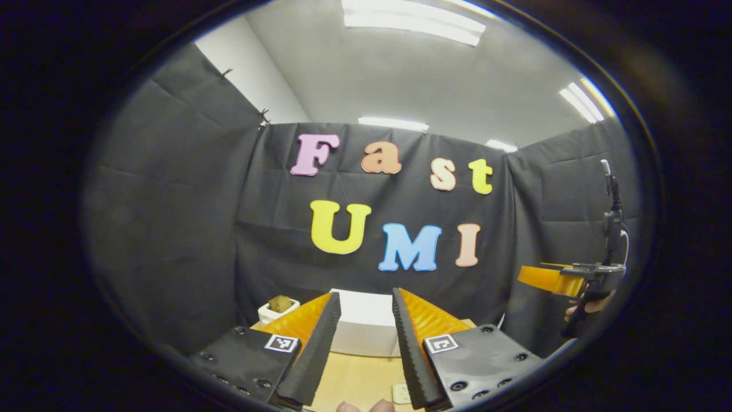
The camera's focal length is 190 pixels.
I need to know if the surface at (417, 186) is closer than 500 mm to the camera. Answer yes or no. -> no
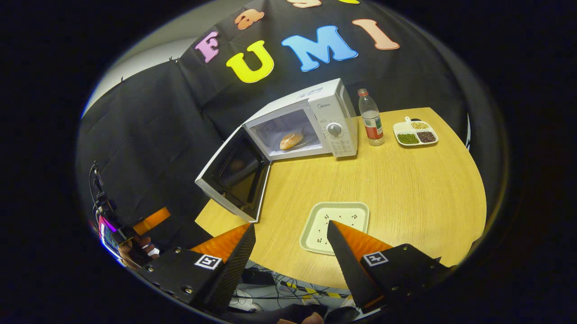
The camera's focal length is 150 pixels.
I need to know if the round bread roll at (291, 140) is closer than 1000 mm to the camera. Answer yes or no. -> yes
